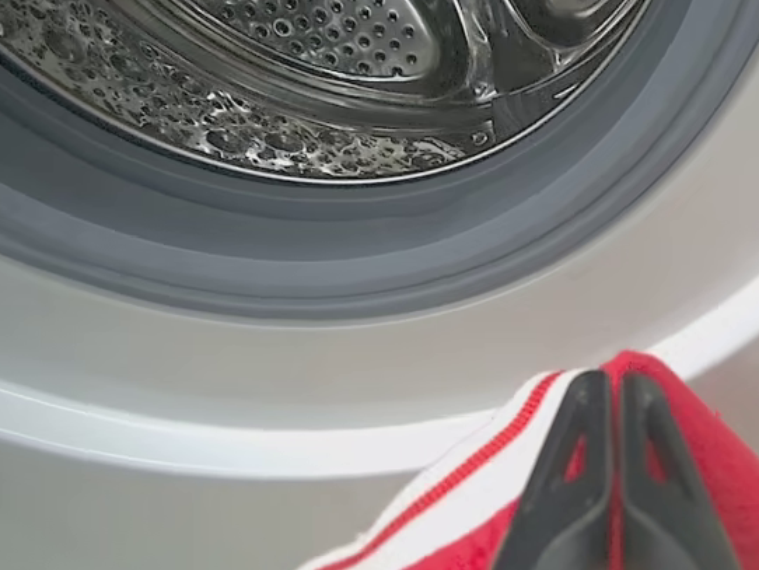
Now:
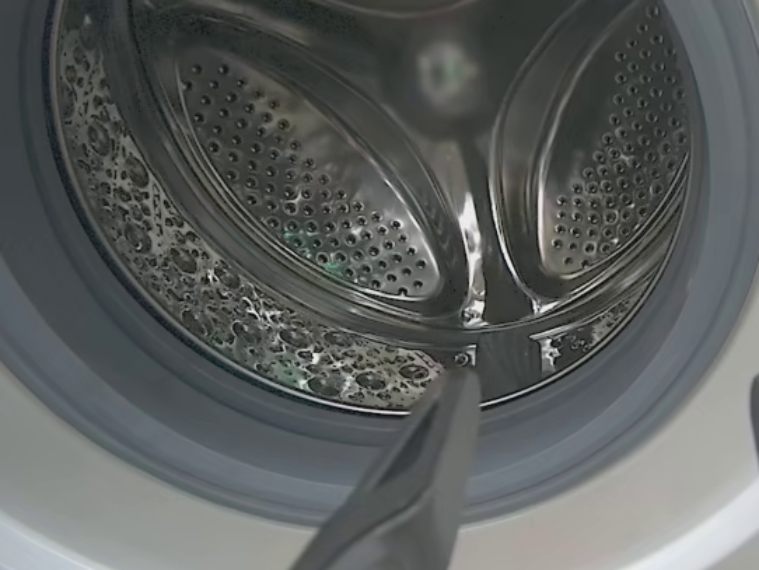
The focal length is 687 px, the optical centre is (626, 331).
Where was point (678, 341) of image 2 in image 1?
out of view
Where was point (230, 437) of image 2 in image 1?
[174, 226]
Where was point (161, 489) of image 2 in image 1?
[109, 301]
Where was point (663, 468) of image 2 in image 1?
[733, 170]
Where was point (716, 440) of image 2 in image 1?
out of view
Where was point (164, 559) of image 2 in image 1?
[152, 385]
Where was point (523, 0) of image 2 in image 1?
out of view
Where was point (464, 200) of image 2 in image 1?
out of view
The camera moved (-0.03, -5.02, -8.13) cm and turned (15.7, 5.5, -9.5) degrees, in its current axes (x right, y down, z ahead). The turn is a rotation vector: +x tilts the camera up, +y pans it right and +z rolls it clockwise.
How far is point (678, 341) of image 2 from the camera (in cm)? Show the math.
Match in image 1: out of view, so can't triangulate
Depth ~ 29.4 cm
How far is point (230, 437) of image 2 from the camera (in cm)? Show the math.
Match in image 1: (174, 226)
Lens distortion: too large to triangulate
Depth ~ 31.5 cm
